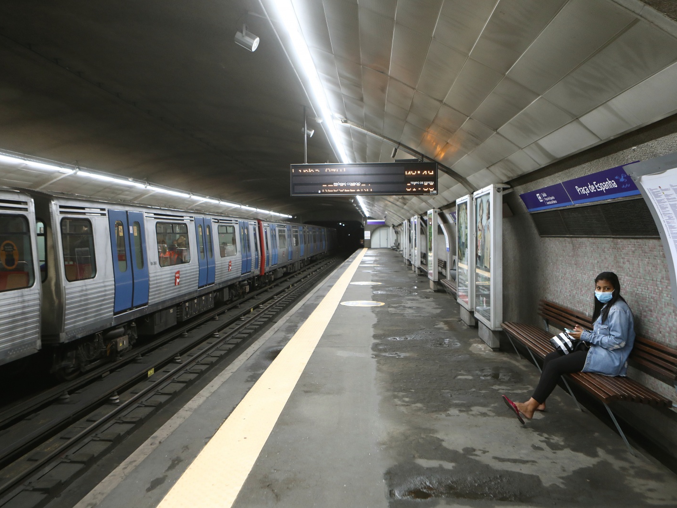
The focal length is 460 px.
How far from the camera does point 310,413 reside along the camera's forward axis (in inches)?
160

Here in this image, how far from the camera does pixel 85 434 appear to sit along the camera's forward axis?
4.26 m

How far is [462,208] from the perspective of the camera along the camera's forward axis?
8116mm

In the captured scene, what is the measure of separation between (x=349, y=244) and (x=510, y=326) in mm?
52498

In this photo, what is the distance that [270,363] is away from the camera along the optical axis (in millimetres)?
5775

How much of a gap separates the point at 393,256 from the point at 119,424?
27402mm

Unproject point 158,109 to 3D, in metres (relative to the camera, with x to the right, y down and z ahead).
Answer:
(-4.25, -3.42, 11.04)

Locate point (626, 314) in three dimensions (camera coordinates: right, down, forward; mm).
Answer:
(2277, 481, 3611)

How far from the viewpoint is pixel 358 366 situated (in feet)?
18.1

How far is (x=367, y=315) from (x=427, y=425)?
17.3ft

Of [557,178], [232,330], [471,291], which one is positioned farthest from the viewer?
[232,330]

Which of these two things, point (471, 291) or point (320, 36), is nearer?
point (320, 36)

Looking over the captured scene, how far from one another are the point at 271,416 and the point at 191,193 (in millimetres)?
20752

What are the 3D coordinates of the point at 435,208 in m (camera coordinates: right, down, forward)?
(2.90, -1.37, 13.82)

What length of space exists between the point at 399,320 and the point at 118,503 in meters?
6.32

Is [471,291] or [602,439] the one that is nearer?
[602,439]

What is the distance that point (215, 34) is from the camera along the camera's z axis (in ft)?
22.7

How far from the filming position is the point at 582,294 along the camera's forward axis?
16.4ft

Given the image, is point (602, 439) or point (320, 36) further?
point (320, 36)

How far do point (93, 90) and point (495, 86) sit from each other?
845 centimetres

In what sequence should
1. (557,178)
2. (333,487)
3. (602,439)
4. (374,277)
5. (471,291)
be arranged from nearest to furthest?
(333,487) → (602,439) → (557,178) → (471,291) → (374,277)

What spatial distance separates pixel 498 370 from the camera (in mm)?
5332

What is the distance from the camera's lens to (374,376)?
16.9 ft
